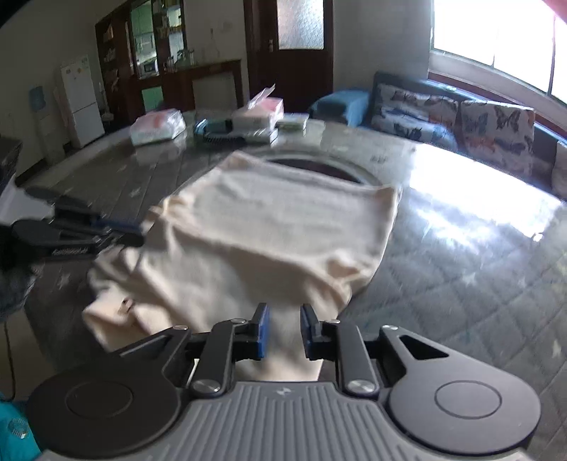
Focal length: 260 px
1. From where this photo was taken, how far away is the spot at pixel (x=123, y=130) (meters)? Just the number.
3.218
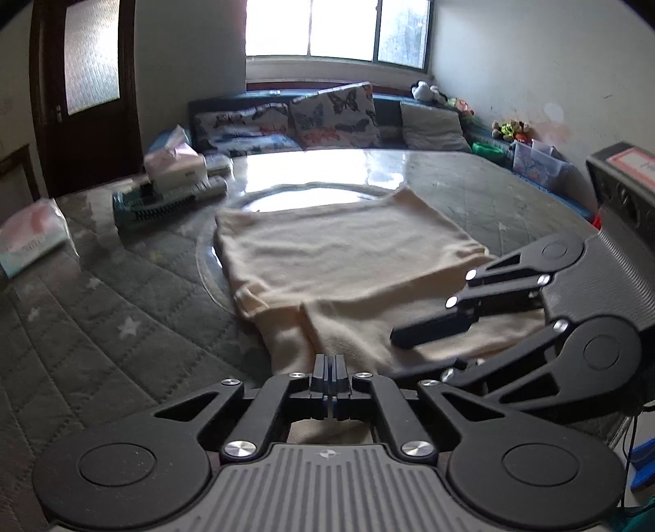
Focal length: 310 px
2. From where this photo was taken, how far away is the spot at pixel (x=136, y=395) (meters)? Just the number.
0.173
